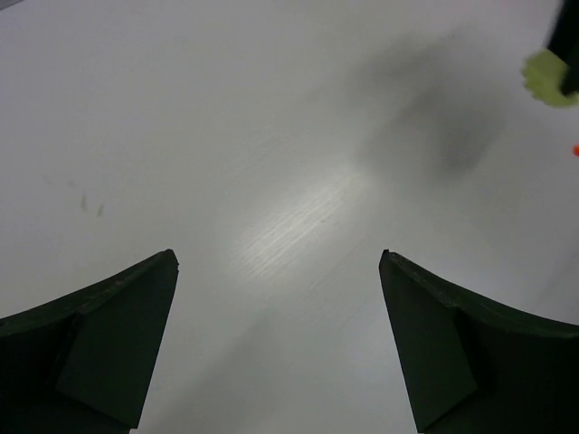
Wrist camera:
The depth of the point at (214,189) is 365mm.
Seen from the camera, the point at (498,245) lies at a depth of 413mm.
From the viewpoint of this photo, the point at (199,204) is 358mm away.
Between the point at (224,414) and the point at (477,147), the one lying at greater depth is the point at (477,147).
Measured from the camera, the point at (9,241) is 317mm away.
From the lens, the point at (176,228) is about 348mm away.
